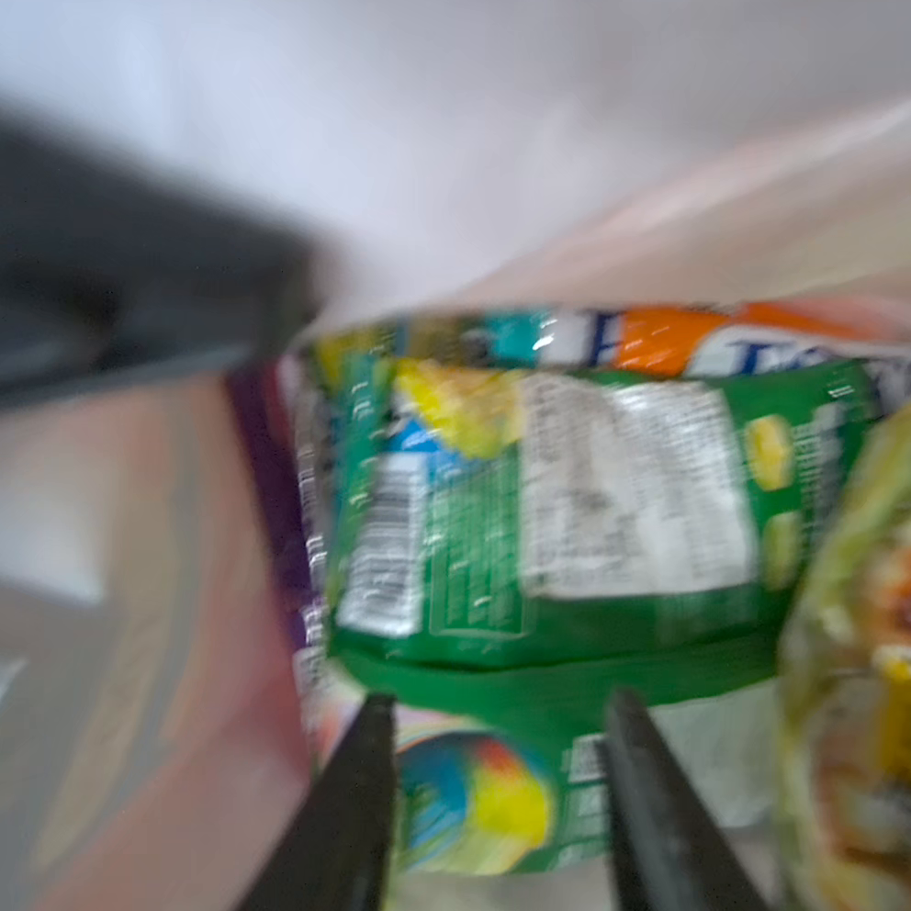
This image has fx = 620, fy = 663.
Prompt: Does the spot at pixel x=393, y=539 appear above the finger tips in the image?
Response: yes

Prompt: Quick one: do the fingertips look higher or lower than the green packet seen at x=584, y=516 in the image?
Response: lower

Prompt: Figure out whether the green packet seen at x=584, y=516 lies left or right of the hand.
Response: right

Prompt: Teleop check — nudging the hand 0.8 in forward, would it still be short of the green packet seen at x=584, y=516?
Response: yes

